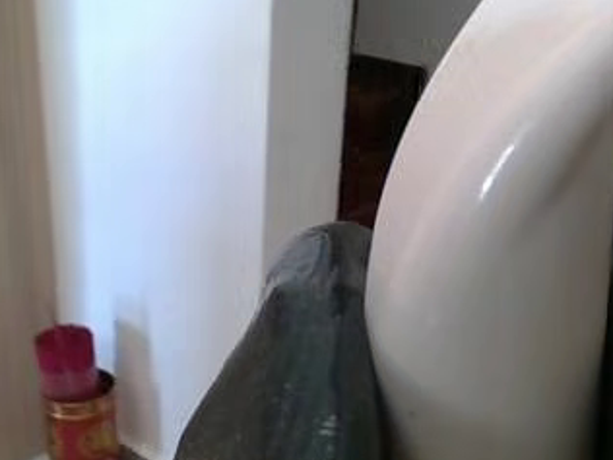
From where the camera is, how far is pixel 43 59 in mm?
1205

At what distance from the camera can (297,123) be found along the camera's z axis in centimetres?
96.5

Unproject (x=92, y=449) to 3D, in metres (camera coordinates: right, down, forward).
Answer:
(-0.311, 0.320, 1.157)

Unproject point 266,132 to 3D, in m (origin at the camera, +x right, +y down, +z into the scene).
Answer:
(-0.046, -0.117, 0.949)

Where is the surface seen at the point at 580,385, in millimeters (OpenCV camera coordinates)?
(22, 13, 62)

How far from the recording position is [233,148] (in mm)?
991

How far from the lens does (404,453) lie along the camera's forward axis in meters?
0.065

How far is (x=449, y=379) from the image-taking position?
2.39 inches

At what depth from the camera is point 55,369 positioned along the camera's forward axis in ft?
3.653

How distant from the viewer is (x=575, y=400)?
0.205ft

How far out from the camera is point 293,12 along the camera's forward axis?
0.917 metres

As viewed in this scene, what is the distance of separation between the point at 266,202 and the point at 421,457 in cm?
91.6

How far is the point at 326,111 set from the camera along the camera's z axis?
3.261ft
